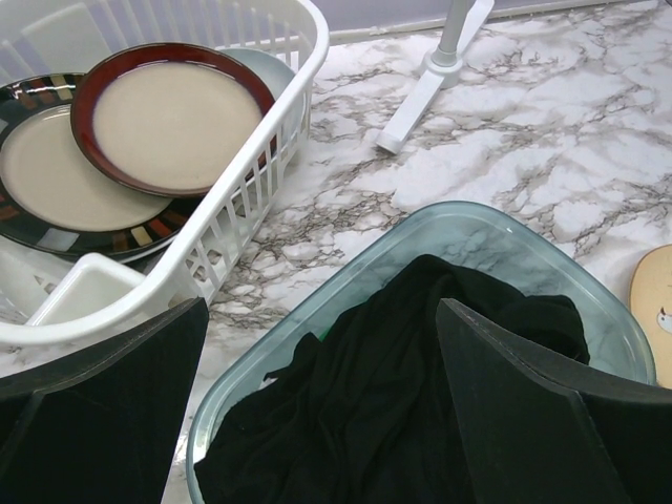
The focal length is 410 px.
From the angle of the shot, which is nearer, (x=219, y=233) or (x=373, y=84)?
(x=219, y=233)

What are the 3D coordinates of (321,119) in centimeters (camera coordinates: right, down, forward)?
(-2.3, -18.5, 55.1)

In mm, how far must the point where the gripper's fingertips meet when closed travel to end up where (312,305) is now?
204

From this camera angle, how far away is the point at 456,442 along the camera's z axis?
26.0cm

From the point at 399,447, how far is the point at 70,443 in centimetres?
22.4

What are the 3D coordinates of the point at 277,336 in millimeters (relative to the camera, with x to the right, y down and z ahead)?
(-50, 65, 338)

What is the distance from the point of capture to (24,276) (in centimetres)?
42.1

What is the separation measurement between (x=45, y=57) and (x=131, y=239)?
0.804ft

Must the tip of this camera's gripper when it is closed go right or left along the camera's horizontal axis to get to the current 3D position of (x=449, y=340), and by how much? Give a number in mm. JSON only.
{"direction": "right", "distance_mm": 43}

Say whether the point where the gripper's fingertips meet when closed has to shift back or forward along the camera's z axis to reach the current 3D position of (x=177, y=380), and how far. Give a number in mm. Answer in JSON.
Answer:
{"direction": "back", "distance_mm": 26}

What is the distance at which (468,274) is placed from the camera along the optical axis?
1.165 ft

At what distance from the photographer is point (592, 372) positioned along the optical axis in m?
0.083

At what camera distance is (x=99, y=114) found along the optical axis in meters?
0.406

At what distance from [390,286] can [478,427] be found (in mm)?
257

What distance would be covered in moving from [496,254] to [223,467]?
29.1 centimetres

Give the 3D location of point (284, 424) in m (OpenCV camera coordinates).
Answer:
(-0.039, 0.119, 0.290)

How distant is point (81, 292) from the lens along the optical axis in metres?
0.325

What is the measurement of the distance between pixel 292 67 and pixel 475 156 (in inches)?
9.96

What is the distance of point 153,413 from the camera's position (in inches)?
4.24

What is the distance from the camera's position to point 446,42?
546 mm

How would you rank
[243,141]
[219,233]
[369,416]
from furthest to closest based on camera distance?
1. [243,141]
2. [219,233]
3. [369,416]

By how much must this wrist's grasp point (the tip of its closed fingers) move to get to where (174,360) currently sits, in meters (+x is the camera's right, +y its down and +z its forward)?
(-0.042, 0.012, -0.028)

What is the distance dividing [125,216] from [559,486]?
0.406 m

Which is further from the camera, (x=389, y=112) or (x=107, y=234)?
(x=389, y=112)

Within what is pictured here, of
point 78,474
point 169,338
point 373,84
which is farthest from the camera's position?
point 373,84

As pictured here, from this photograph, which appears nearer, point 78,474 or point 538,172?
point 78,474

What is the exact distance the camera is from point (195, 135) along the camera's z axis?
16.82 inches
